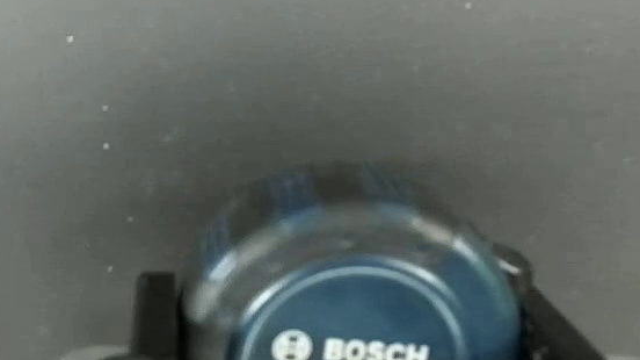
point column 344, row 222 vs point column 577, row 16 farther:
point column 577, row 16
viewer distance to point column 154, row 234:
19.3cm
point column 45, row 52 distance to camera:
18.0cm
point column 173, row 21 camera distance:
18.3cm
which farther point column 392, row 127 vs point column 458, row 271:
point column 392, row 127
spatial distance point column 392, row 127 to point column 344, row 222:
5.4cm
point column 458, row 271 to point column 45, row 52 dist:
9.9cm
